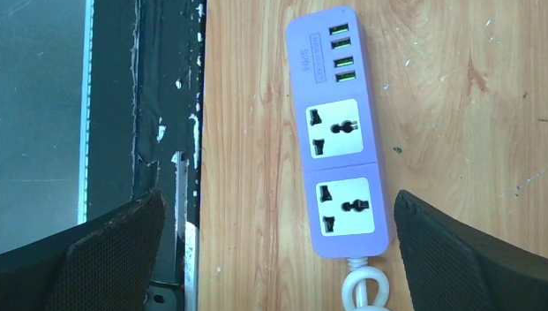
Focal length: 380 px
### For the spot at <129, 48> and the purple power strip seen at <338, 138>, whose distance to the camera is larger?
spot at <129, 48>

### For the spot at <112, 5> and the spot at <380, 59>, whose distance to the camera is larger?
spot at <112, 5>

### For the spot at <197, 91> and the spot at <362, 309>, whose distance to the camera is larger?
spot at <197, 91>

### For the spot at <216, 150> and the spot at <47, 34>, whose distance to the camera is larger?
spot at <47, 34>

